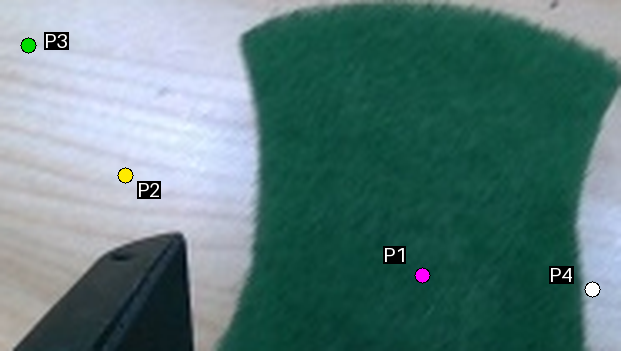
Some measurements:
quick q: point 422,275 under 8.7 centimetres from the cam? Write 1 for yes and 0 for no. 0
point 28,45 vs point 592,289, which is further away point 28,45
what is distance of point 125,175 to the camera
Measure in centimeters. 17.0 centimetres
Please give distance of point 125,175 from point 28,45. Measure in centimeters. 4.4 centimetres
